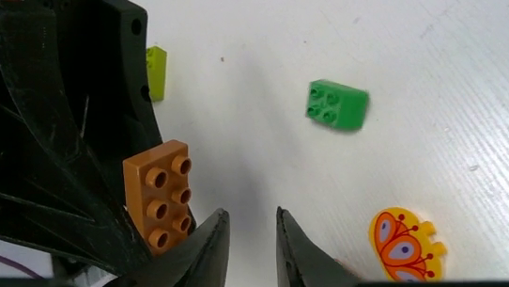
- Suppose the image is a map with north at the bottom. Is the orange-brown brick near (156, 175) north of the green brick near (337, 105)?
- yes
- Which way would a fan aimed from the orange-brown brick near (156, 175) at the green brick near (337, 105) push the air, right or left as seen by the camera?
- right
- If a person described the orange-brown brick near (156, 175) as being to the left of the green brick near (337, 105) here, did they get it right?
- yes
